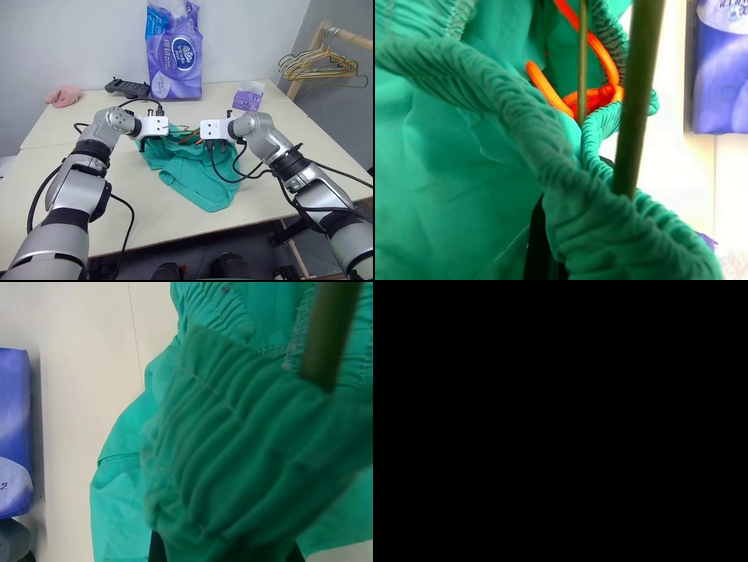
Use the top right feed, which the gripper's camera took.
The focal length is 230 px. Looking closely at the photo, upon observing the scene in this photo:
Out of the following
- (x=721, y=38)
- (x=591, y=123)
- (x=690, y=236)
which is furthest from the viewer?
(x=721, y=38)

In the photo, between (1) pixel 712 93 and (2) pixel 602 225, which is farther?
(1) pixel 712 93

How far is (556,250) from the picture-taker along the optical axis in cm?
6.1

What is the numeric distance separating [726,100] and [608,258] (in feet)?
1.258

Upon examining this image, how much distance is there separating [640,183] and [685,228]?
0.281m

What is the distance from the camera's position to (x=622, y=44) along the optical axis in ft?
0.355

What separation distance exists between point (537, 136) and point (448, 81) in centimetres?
3.1

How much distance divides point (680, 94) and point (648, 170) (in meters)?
0.150

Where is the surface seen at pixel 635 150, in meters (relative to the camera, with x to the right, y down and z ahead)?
(0.021, 0.003, 0.063)

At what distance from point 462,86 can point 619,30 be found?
3.09 inches

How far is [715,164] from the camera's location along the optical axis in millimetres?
526

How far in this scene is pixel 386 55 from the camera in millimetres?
69

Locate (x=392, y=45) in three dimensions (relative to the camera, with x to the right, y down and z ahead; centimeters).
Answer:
(-5.0, -2.8, 6.8)

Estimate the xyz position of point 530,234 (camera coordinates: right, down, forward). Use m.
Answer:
(-0.008, 0.027, 0.067)

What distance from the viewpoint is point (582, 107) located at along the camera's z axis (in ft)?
0.340

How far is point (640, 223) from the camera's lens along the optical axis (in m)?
0.056

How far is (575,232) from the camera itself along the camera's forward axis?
2.34 inches

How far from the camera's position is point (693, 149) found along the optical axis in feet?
1.438

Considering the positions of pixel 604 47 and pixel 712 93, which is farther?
pixel 712 93

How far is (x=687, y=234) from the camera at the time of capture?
0.056m

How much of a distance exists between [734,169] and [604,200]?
0.578 metres

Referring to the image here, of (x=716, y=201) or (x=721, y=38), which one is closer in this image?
(x=721, y=38)

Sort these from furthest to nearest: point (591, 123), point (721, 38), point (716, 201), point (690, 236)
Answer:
1. point (716, 201)
2. point (721, 38)
3. point (591, 123)
4. point (690, 236)
